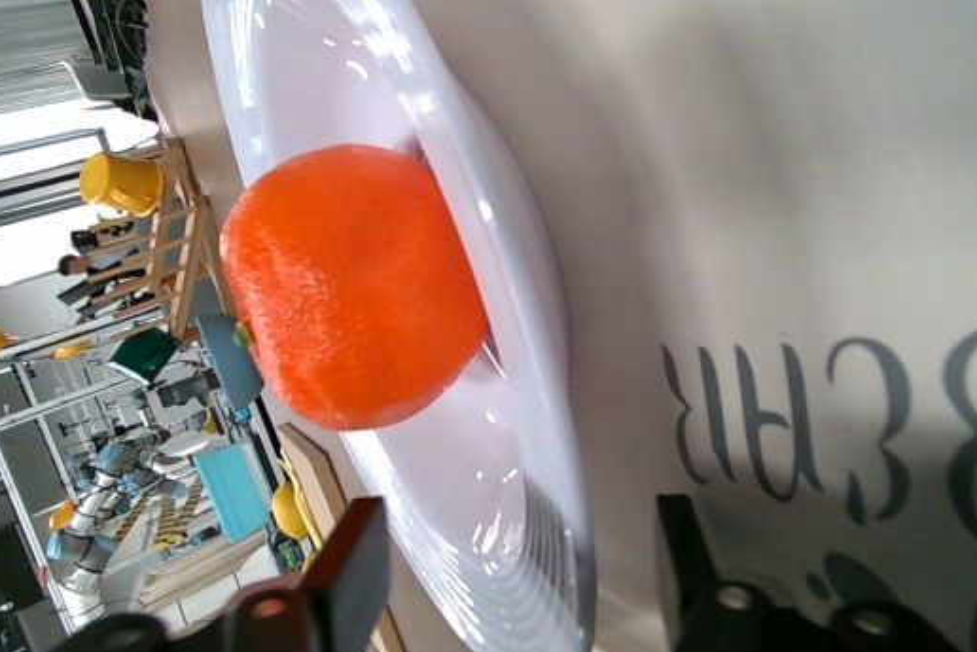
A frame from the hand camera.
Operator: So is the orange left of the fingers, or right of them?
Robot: left
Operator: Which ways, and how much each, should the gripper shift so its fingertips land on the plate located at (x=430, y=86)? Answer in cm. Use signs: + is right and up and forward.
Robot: -1.0, 9.1, -4.6
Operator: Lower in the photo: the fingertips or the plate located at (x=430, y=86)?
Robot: the fingertips
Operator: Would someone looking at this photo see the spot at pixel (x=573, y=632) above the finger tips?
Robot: no
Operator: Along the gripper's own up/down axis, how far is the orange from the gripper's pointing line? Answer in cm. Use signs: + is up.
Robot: 5.4
